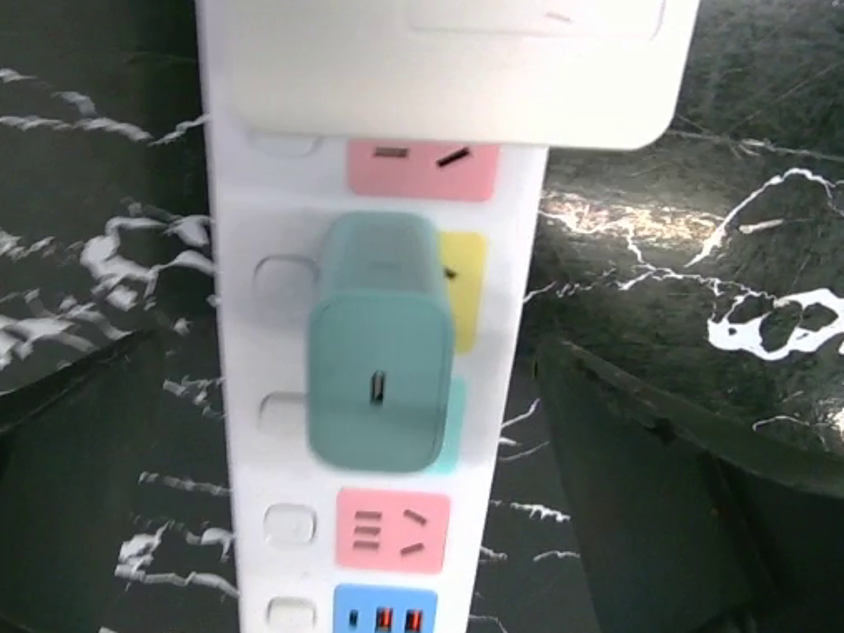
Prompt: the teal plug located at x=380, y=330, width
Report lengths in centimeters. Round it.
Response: 3 cm

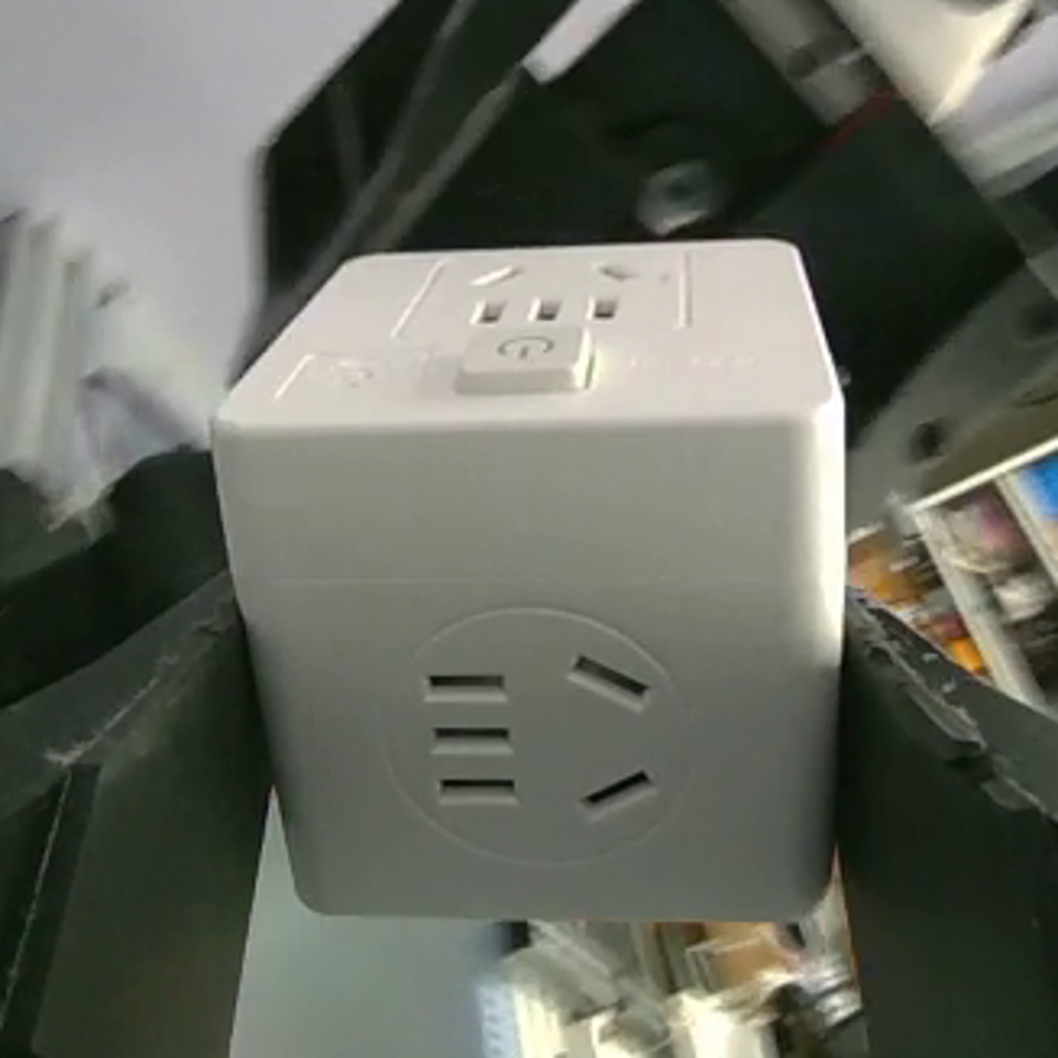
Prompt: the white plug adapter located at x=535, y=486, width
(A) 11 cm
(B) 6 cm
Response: (B) 6 cm

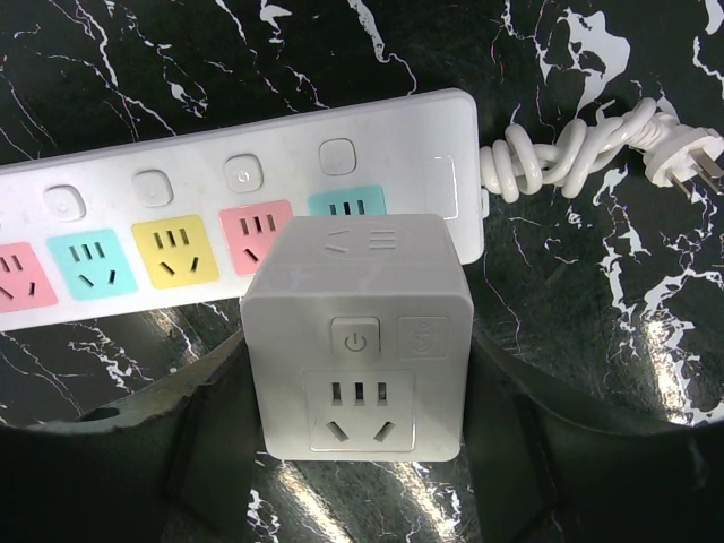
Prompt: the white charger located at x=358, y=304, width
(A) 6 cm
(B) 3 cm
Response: (A) 6 cm

